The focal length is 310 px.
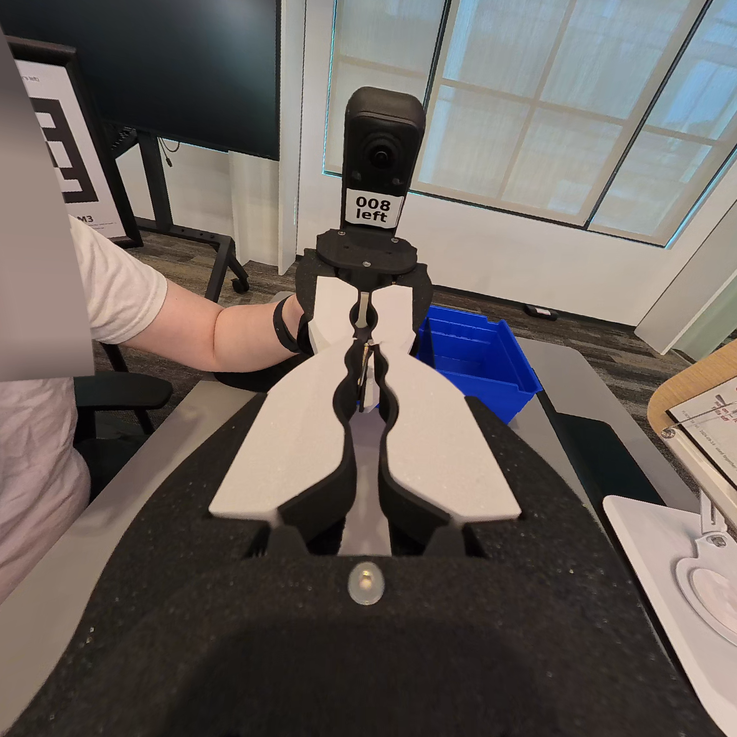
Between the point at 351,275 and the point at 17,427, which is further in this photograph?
the point at 17,427

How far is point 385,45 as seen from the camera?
2096 mm

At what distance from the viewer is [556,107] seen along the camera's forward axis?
2.206m

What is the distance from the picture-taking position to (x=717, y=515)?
1.173ft

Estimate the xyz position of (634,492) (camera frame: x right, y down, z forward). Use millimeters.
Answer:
(379, 177, 440)

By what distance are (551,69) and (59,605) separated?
324.9cm

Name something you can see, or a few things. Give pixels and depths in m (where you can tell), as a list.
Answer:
- screw [363,366]
- white tray [658,558]: 0.362 m

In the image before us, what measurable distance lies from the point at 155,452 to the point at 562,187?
3.175 m

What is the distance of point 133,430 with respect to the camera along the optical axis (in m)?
1.174

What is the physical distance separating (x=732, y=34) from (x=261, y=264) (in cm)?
351.8

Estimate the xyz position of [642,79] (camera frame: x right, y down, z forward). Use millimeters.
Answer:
(1852, -1953, 2088)

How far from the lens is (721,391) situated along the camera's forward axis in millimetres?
323

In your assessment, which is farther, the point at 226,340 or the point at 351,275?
the point at 226,340

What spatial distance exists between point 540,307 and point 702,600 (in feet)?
10.054

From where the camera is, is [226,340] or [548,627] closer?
[548,627]

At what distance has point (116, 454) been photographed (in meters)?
0.510

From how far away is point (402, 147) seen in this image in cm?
17.7

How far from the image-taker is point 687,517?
0.415 metres
